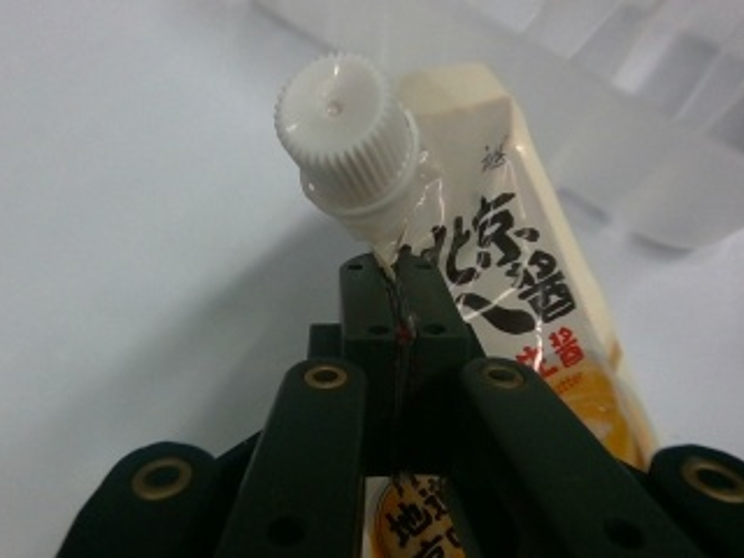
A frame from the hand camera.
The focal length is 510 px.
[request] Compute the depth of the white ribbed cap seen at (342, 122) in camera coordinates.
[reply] 3.3 inches
